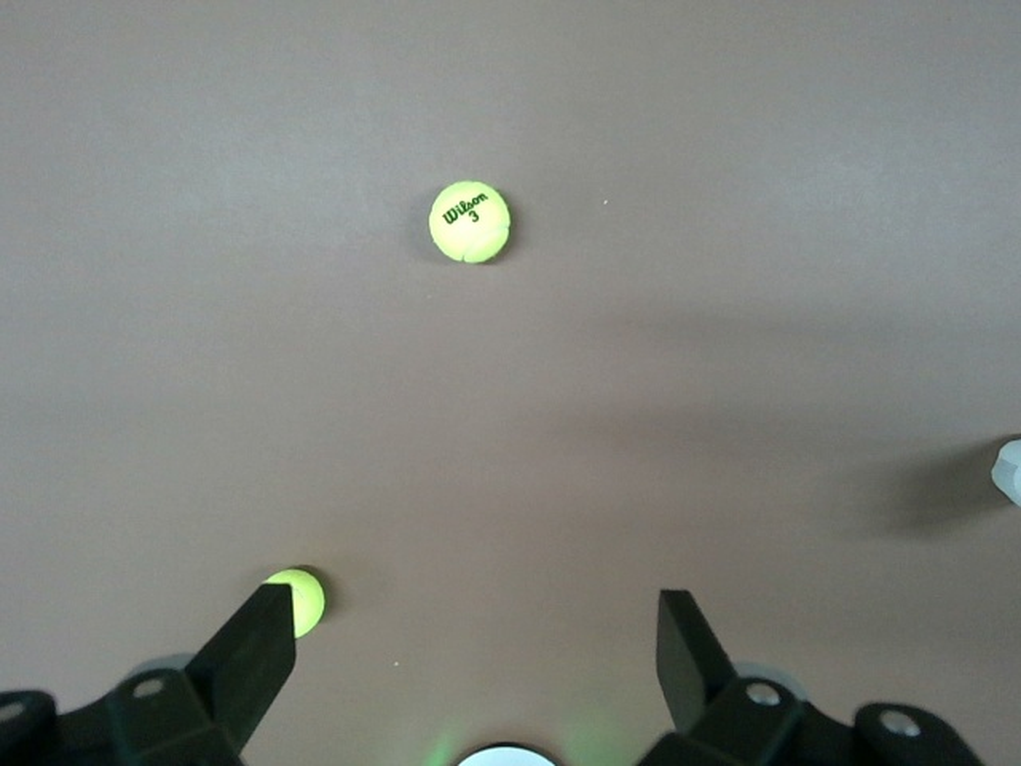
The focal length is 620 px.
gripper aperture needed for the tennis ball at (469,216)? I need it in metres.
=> 0.067
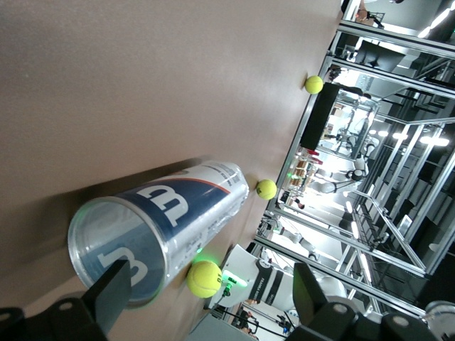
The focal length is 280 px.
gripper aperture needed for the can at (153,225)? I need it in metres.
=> 0.070
